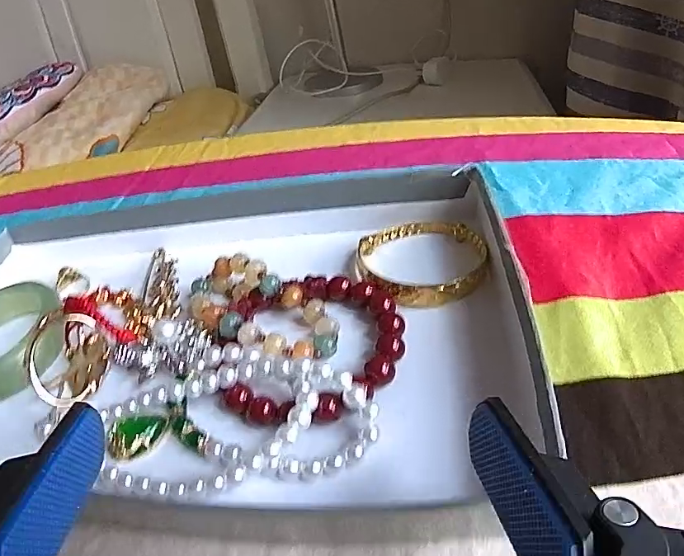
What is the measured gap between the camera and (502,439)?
0.313 feet

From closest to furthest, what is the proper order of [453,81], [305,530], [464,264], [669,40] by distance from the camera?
[305,530] → [464,264] → [669,40] → [453,81]

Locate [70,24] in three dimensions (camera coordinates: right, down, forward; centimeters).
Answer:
(-61.9, -59.9, 95.9)

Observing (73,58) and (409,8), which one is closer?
(409,8)

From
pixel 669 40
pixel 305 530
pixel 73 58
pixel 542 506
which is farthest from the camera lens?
pixel 73 58

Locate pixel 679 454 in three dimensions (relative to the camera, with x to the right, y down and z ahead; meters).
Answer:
(0.120, 0.060, 0.142)

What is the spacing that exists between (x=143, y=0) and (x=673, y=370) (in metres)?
1.12

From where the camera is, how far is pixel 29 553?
0.06 metres

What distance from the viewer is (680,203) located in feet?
0.82

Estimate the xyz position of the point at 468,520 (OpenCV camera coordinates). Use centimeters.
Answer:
(4.0, 7.4, 14.1)

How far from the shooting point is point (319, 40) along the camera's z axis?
90.8 centimetres

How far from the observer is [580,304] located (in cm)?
20.3

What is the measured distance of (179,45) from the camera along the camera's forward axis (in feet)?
3.21

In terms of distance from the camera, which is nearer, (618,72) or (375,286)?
(375,286)

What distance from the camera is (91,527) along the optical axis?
0.15m

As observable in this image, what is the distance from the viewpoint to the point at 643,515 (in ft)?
0.22

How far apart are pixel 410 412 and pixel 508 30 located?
950 mm

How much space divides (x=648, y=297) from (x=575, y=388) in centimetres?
6.6

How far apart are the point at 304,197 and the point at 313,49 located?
30.50 inches

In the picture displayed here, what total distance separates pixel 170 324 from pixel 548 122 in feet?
0.98

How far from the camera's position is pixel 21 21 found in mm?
956

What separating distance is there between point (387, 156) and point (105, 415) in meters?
0.24

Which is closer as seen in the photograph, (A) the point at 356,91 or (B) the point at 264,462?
(B) the point at 264,462
